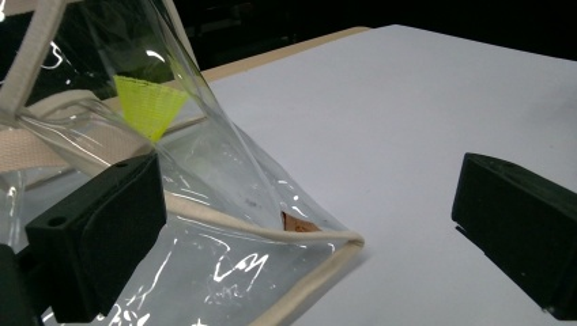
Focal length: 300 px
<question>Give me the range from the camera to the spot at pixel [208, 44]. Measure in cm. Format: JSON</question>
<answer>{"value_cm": 124.2}</answer>
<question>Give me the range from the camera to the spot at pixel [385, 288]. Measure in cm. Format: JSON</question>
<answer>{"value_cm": 18.5}</answer>
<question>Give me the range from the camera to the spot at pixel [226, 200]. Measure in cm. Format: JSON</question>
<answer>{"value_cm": 24.1}</answer>
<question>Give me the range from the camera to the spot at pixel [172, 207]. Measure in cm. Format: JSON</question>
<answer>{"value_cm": 15.4}</answer>
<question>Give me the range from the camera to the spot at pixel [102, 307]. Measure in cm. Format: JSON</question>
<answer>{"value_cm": 6.2}</answer>
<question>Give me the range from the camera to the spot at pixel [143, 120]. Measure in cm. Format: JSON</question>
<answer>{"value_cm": 26.9}</answer>
